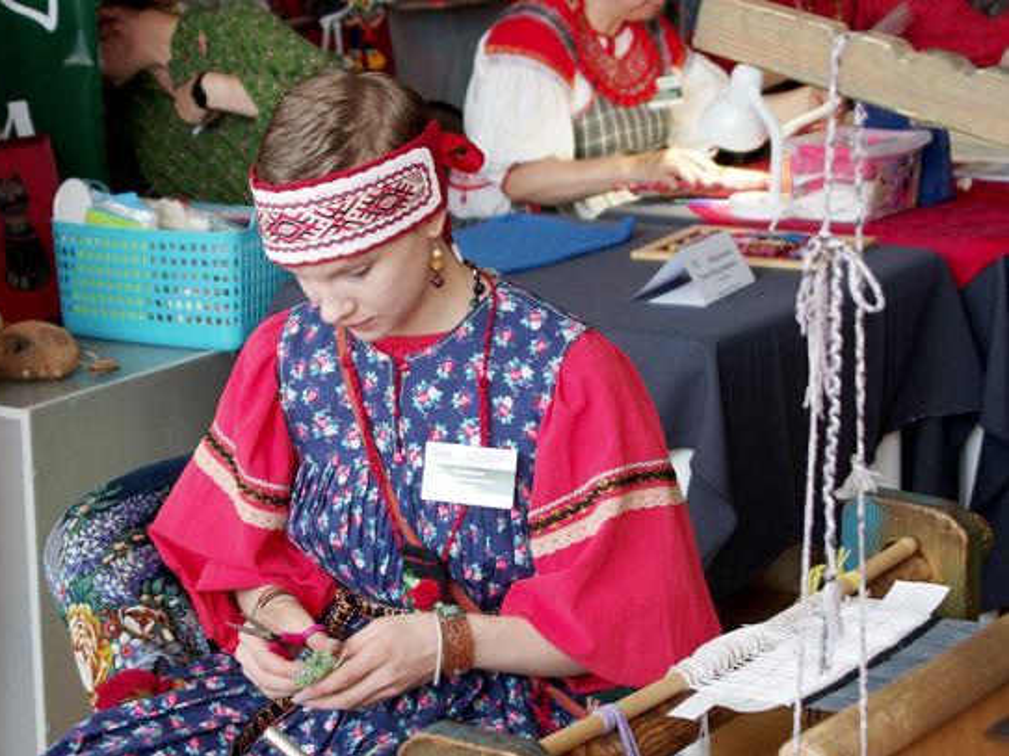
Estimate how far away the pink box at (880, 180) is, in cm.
356.6
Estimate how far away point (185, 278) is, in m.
3.244
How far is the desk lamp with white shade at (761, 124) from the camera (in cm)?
351.2
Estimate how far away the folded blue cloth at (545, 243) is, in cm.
333.6
